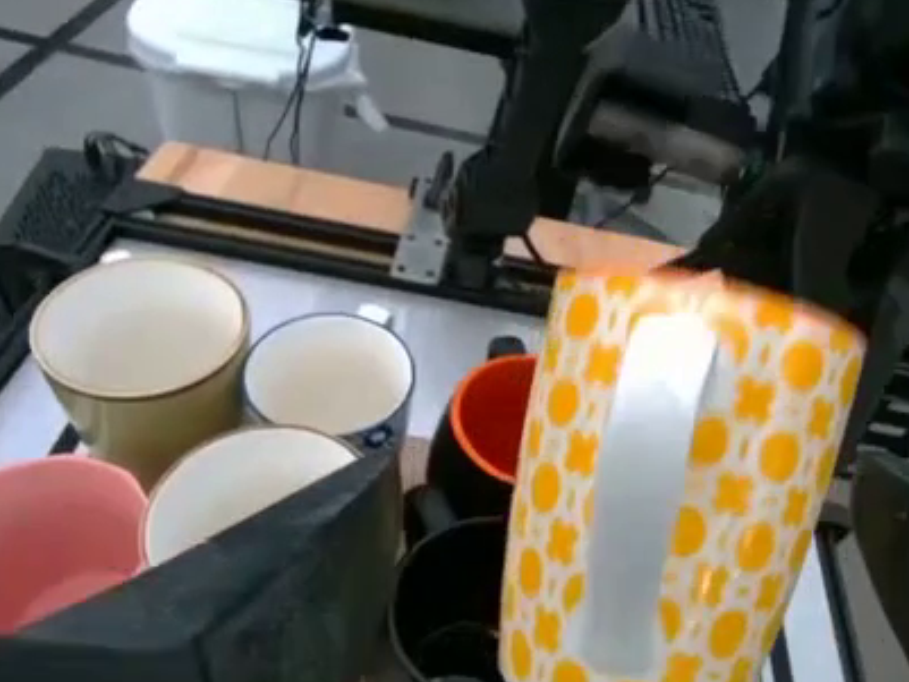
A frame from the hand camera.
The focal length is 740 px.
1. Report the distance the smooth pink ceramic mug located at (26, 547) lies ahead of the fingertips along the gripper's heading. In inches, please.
7.1 inches.
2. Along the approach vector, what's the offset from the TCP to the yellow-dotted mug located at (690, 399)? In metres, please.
0.037 metres.
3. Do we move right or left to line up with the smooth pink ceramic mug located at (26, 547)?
Left.
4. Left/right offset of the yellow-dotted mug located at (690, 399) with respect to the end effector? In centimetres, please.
Right by 1.5 centimetres.
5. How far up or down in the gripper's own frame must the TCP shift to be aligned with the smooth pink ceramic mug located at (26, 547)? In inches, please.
Down by 5.2 inches.
